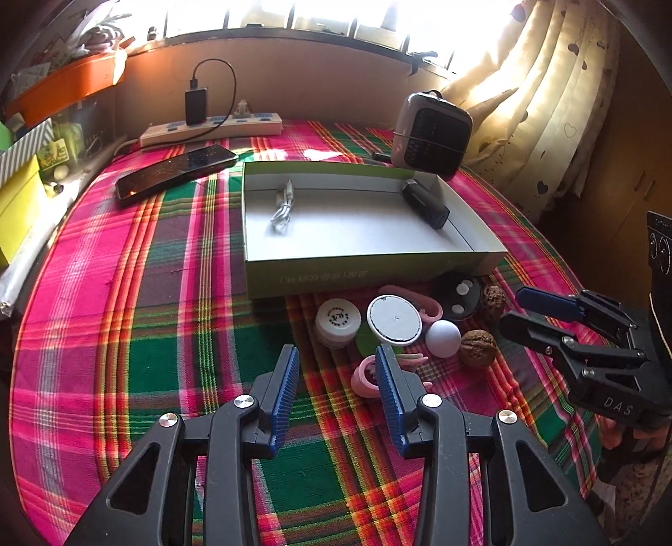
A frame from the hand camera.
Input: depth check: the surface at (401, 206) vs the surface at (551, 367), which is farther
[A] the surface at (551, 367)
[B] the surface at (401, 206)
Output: B
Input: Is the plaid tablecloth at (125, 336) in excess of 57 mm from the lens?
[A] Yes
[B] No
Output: A
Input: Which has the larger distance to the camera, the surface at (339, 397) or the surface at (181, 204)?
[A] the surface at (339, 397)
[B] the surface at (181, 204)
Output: B
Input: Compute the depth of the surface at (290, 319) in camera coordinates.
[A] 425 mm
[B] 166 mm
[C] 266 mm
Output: B
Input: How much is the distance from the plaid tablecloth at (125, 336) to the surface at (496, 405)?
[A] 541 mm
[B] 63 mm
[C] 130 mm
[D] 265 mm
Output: D
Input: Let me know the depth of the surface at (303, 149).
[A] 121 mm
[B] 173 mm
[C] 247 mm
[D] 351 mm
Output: D
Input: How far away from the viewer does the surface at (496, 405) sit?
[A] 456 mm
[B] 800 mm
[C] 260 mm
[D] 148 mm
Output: D
